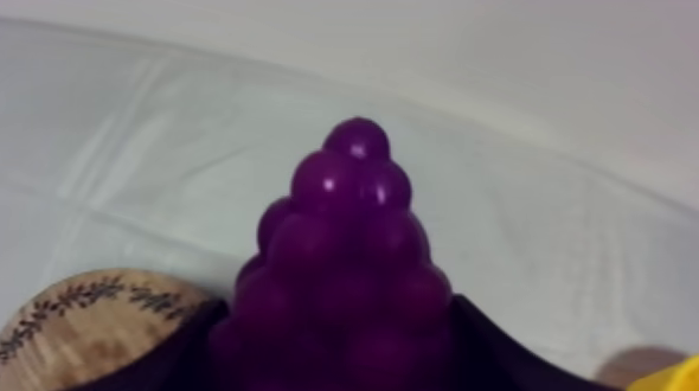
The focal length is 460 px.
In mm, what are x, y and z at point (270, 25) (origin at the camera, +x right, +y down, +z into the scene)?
(-78, -168, 428)

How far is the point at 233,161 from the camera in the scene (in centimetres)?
40.9

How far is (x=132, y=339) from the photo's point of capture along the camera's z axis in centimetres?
32.5

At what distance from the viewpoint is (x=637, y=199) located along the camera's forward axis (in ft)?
1.39

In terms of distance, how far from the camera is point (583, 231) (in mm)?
404

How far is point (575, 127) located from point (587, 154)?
39mm

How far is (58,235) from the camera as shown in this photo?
14.56 inches

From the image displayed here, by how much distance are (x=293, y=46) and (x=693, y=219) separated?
0.48m

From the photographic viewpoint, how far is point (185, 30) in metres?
0.45

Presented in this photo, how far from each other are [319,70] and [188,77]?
13.5 cm

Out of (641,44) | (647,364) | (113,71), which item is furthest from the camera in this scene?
(113,71)

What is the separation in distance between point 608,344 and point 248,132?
39.1 cm

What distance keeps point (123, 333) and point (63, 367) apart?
70 mm

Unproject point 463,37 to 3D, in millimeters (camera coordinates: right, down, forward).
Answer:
(99, -138, 377)

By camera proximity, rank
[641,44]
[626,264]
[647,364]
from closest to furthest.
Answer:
1. [641,44]
2. [647,364]
3. [626,264]

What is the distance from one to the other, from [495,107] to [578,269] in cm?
17.6

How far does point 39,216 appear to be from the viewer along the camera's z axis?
0.38 m

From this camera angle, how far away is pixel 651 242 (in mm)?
405

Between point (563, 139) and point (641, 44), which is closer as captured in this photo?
point (641, 44)

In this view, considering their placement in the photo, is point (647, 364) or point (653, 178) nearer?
point (647, 364)

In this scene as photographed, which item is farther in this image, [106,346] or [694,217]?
[694,217]

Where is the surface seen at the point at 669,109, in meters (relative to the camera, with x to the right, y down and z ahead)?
(0.298, -0.083, 0.349)

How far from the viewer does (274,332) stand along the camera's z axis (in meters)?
0.10
